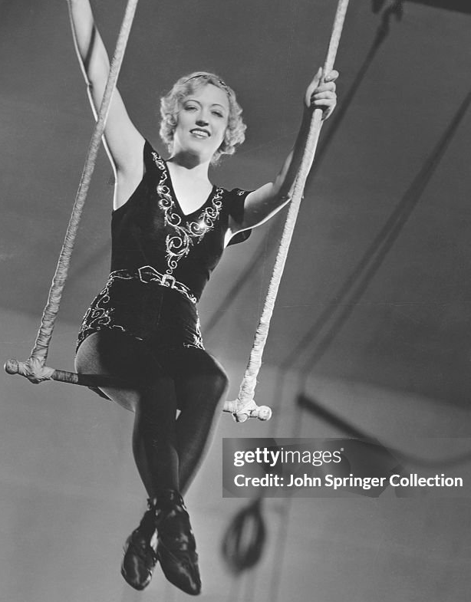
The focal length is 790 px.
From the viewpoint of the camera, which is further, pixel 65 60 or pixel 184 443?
pixel 65 60

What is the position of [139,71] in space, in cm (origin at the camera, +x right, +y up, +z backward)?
(-35, 85, -297)

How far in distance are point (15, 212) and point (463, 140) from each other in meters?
1.68

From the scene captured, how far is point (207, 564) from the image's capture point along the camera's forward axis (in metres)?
2.63

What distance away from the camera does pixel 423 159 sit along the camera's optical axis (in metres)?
2.95

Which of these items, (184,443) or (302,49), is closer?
(184,443)

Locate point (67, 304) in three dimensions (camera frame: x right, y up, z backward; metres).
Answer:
(-0.60, -0.01, -2.82)

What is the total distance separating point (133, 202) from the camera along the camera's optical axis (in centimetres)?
284

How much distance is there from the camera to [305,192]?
2.91 m

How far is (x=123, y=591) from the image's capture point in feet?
8.63

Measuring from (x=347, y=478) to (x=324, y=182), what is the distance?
1069 millimetres

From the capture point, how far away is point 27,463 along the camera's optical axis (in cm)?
273

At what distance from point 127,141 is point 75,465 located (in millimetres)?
1157

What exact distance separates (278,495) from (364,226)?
1.01 meters

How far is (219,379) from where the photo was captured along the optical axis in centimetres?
263

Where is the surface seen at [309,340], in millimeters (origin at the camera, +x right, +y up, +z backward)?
(263, -139, -2814)

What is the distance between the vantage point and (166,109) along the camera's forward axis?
2926mm

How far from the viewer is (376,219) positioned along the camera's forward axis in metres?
2.90

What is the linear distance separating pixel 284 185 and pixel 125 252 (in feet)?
2.00

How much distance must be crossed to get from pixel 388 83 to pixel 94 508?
1.87 meters
